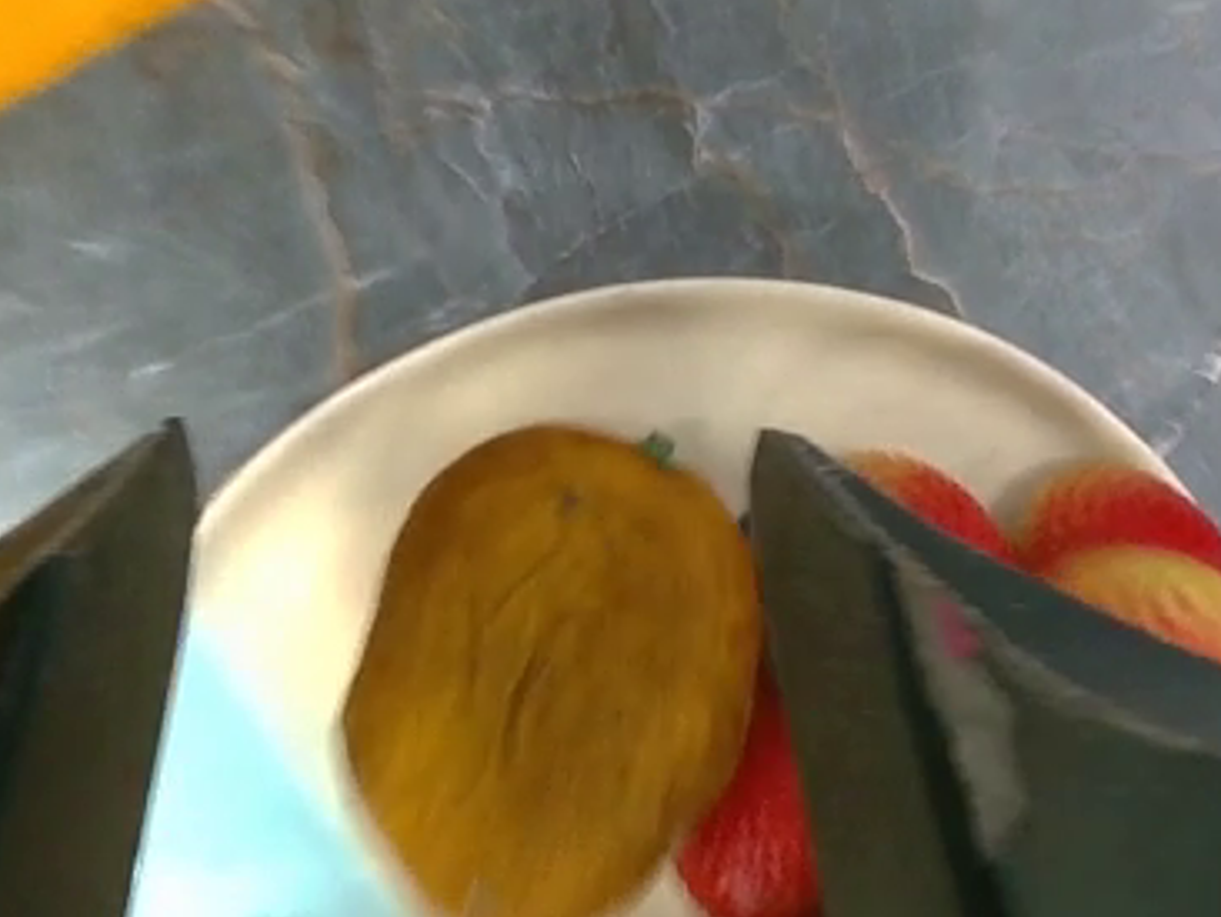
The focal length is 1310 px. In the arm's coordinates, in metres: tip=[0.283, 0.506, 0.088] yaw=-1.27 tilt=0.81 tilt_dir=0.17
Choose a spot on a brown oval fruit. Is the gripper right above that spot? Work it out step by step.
Brown oval fruit: at (545, 715)
Going straight down, the gripper lands at: (433, 399)
Error right in the image ≈ 0.010 m
Error up in the image ≈ -0.033 m
Image right, in the arm's axes = (cos(yaw), sin(yaw)) = (cos(-1.27), sin(-1.27)) = (0.296, -0.955)
Image up, in the arm's axes = (-sin(yaw), cos(yaw)) = (0.955, 0.296)
Move = error right × image right + error up × image up = 0.010 × (0.296, -0.955) + (-0.033) × (0.955, 0.296) = (-0.029, -0.019) m
Target = tip + move = (0.283, 0.506) + (-0.029, -0.019) = (0.254, 0.487) m
Distance to move = √((-0.029)² + (-0.019)²) = 0.035 m
Lined up (within 0.02 m)? 0.035 ≥ 0.02, so no
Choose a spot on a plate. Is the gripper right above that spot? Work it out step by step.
Plate: at (708, 365)
Going straight down, the gripper lands at: (433, 399)
Error right in the image ≈ 0.043 m
Error up in the image ≈ 0.004 m
Image right, in the arm's axes = (cos(yaw), sin(yaw)) = (cos(-1.27), sin(-1.27)) = (0.296, -0.955)
Image up, in the arm's axes = (-sin(yaw), cos(yaw)) = (0.955, 0.296)
Move = error right × image right + error up × image up = 0.043 × (0.296, -0.955) + 0.004 × (0.955, 0.296) = (0.017, -0.040) m
Target = tip + move = (0.283, 0.506) + (0.017, -0.040) = (0.300, 0.466) m
Distance to move = √(0.017² + (-0.040)²) = 0.043 m
Lined up (within 0.02 m)? 0.043 ≥ 0.02, so no
